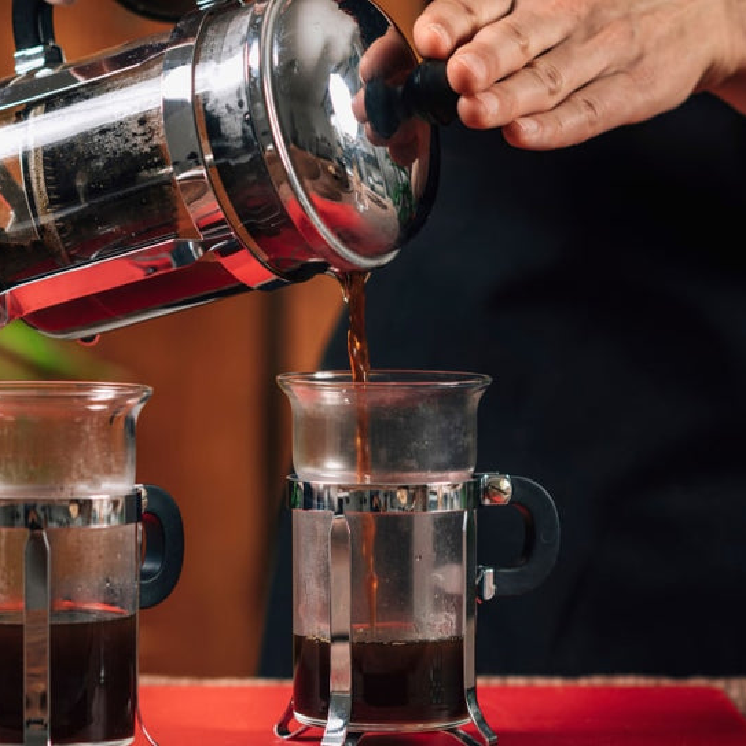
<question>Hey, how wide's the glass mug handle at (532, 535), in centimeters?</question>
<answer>3 centimeters</answer>
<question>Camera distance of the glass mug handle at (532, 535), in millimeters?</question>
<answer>832 millimeters</answer>
